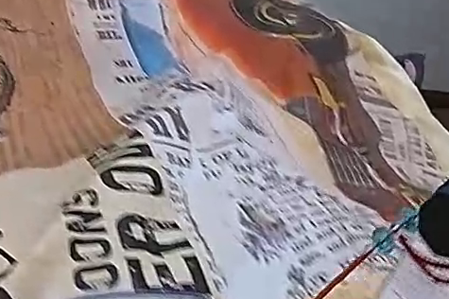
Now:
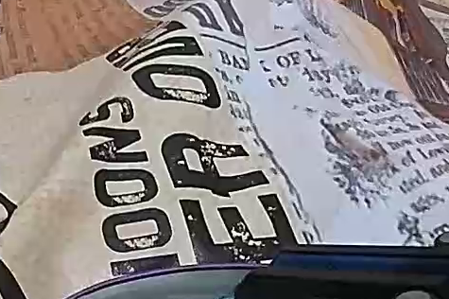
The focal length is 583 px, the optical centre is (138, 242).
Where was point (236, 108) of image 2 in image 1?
[175, 195]
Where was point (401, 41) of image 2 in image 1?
[338, 133]
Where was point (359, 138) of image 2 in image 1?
[266, 214]
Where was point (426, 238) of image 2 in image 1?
[307, 283]
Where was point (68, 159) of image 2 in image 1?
[51, 231]
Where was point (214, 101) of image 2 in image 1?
[158, 191]
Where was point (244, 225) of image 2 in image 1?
[171, 275]
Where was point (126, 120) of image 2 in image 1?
[92, 205]
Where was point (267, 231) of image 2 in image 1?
[187, 279]
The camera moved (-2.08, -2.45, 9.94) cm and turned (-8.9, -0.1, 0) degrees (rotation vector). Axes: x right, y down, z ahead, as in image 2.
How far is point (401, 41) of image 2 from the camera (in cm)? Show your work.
Same point in image 1: (338, 133)
Lens distortion: too large to triangulate
Depth by eye ≈ 45.5 cm
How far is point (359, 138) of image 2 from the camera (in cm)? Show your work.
Same point in image 1: (266, 214)
Lens distortion: too large to triangulate
Depth by eye ≈ 24.6 cm
